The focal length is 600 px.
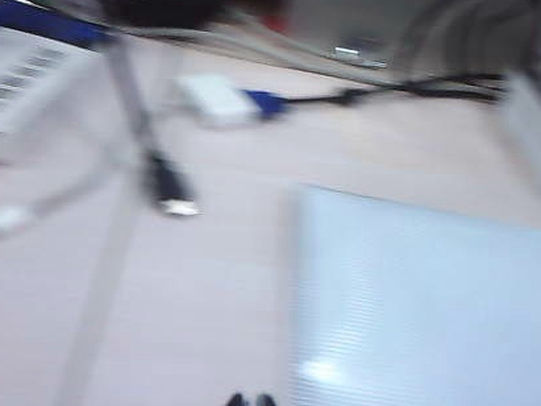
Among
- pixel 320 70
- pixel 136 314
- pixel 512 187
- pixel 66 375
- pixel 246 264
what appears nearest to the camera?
pixel 66 375

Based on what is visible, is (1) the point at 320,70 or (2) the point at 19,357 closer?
(2) the point at 19,357

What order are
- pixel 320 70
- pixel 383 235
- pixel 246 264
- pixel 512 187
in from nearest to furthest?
pixel 246 264, pixel 383 235, pixel 512 187, pixel 320 70

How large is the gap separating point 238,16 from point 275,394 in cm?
45.5

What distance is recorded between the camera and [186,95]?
46.3cm

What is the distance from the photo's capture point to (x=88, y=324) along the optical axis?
0.285 metres

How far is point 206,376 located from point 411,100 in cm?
38.1

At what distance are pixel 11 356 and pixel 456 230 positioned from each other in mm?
283

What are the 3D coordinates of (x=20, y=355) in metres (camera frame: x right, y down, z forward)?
(-0.105, 0.064, 0.265)

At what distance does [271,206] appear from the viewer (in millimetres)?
386

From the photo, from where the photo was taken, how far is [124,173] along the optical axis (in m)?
0.380

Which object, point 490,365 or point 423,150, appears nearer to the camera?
point 490,365

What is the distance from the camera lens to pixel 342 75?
57.5 centimetres

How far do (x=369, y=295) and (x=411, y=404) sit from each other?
6.9 cm

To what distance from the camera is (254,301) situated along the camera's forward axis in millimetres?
318

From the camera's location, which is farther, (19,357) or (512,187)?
(512,187)

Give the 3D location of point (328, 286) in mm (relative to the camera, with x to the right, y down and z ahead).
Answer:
(33, 47, 338)

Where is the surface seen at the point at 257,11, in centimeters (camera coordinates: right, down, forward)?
(-1.4, -20.8, 64.4)

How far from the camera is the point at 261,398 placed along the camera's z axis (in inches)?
10.71

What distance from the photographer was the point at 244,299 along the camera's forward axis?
1.041 ft

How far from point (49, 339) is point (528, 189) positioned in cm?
37.8

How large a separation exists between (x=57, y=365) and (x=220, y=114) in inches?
9.05

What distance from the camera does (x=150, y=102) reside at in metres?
0.456
